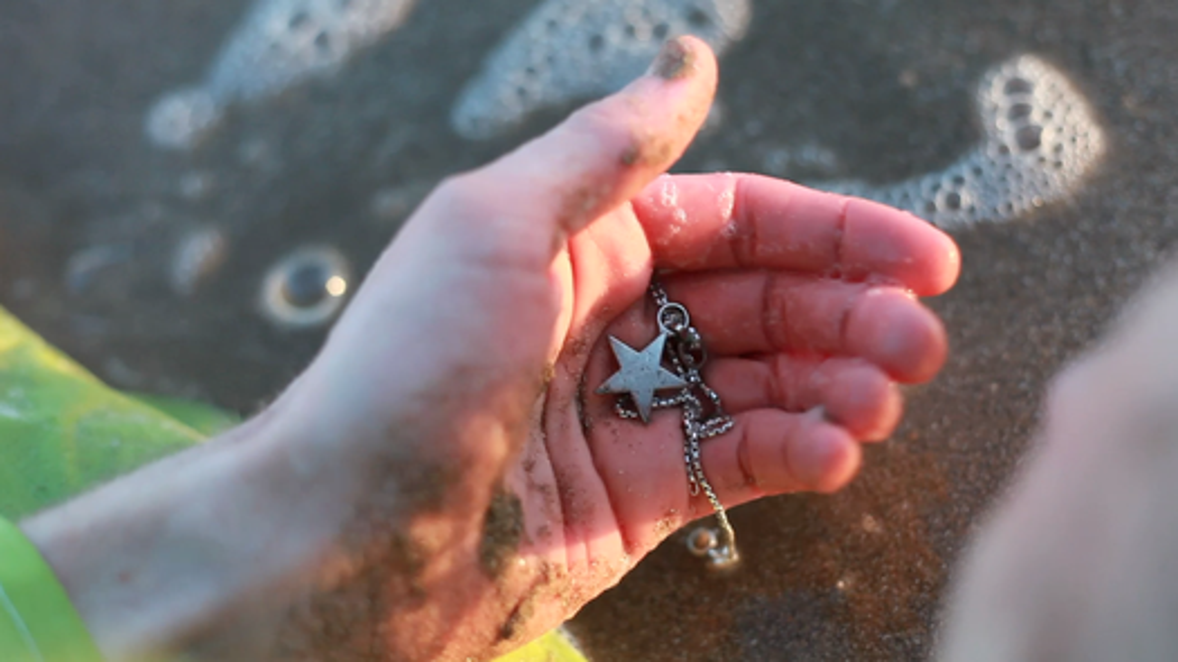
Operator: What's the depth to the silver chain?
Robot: The camera sees the silver chain at a depth of 8.7in.
